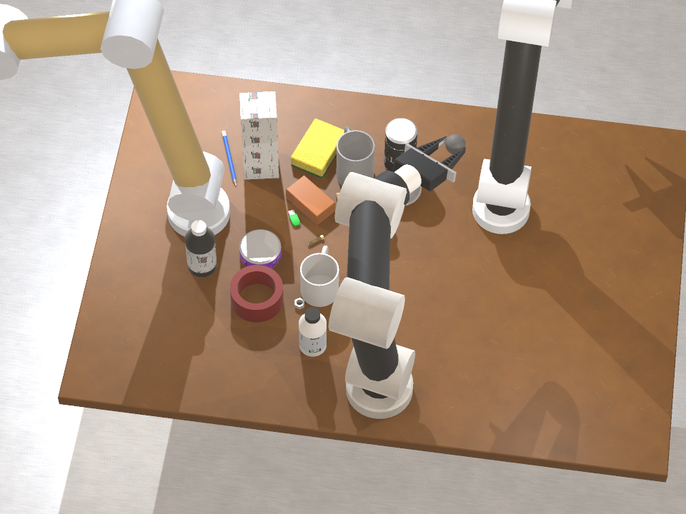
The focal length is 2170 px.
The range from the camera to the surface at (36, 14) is 556 centimeters.
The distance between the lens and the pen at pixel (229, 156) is 455 centimeters.
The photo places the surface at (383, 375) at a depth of 410 centimeters.
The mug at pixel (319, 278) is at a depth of 439 centimeters.
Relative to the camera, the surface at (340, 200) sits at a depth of 404 centimeters.
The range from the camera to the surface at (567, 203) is 450 centimeters.
